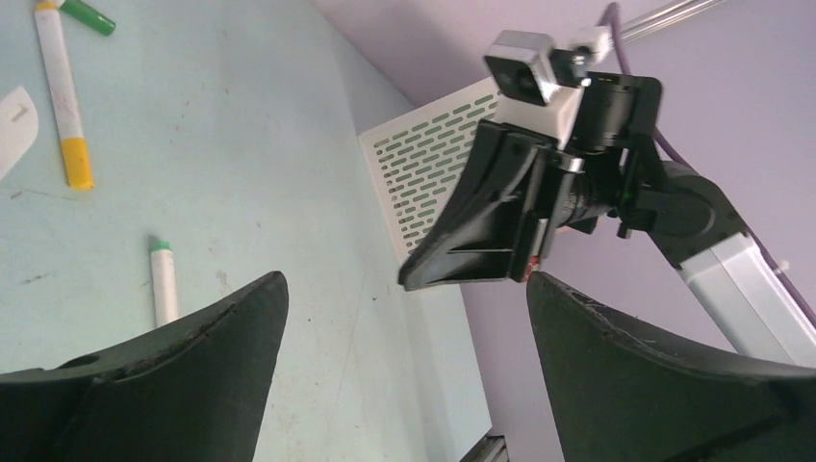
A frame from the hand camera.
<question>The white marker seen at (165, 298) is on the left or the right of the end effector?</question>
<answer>I'm going with left.</answer>
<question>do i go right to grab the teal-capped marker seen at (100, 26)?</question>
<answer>nope</answer>
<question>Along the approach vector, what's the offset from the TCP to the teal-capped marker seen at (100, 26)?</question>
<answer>Approx. 21.8 centimetres.</answer>
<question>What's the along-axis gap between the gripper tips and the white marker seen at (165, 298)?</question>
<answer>6.3 centimetres.</answer>
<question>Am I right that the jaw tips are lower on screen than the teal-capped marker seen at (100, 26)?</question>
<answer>Yep.</answer>
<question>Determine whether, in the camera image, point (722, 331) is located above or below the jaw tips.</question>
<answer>Point (722, 331) appears below the jaw tips in the camera image.</answer>
